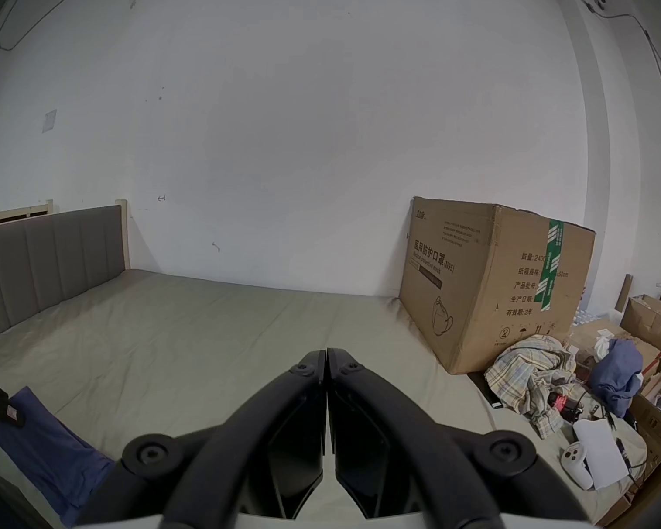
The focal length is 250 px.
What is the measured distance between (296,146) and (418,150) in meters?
0.572

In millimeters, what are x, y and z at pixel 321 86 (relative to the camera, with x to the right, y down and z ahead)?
(-41, -813, 941)

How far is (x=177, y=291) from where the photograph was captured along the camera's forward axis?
0.968m

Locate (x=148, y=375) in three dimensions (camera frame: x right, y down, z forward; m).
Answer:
(-0.456, 0.290, 0.478)

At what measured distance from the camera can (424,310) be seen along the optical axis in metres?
0.901

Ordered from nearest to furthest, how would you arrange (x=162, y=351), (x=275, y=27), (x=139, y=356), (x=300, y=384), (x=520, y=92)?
(x=300, y=384) < (x=139, y=356) < (x=162, y=351) < (x=275, y=27) < (x=520, y=92)

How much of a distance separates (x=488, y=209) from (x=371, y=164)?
63.7 centimetres

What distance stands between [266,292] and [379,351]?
23.06 inches

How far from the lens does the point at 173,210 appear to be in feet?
3.540

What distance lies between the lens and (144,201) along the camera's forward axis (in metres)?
1.058

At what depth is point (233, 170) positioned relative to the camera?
104.1 cm

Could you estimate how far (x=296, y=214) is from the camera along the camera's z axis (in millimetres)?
1108

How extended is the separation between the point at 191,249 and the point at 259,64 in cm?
98.6

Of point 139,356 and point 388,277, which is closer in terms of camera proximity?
point 139,356

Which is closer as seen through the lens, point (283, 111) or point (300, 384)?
point (300, 384)

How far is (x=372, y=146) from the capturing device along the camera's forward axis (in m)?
1.029

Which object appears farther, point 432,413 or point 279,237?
point 279,237

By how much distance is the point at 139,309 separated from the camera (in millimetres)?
754

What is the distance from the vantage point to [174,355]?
1.904 feet

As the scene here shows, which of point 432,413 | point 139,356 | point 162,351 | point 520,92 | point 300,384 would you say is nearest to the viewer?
point 300,384

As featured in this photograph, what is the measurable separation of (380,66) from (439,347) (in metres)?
1.228

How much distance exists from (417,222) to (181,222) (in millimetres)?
1146

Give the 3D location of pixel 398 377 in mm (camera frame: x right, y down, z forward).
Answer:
(186, 315, 629)
